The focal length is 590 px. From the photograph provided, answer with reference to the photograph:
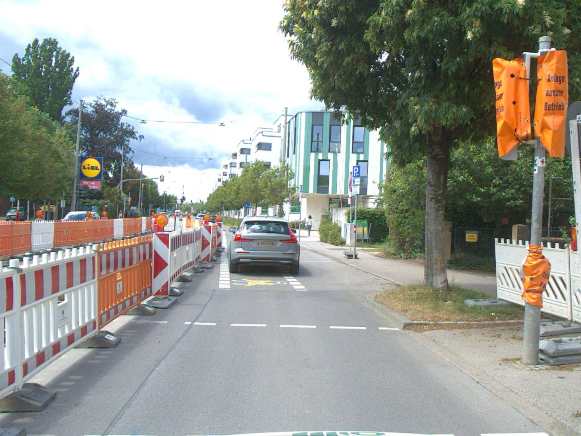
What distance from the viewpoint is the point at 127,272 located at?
828cm

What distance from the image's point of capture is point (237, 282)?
13453mm

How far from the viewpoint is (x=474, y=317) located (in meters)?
8.59

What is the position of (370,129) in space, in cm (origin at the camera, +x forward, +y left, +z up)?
(1322, -181, 192)

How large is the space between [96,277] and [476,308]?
19.0 feet

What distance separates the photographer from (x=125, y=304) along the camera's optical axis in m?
8.16

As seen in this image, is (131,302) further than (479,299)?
No

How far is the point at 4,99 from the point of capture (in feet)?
124

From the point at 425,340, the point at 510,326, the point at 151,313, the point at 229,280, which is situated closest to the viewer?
the point at 425,340

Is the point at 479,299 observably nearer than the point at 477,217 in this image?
Yes

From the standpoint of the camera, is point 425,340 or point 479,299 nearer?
point 425,340

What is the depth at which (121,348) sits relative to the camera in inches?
266

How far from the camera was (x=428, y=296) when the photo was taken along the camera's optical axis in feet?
33.0

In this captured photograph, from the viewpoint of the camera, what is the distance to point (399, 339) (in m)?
7.49

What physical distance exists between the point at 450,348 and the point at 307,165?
51746mm

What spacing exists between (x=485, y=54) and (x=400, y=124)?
8.38 feet

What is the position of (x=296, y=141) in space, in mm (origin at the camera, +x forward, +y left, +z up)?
(60905, -578, 7562)

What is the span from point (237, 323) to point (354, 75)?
436 centimetres

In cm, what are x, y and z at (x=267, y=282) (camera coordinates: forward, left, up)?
(1367, 53, -142)

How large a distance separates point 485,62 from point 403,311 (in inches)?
146

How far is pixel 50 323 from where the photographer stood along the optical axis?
5418 millimetres

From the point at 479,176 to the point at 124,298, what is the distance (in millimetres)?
12549

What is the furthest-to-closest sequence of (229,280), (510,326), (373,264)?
(373,264) > (229,280) > (510,326)
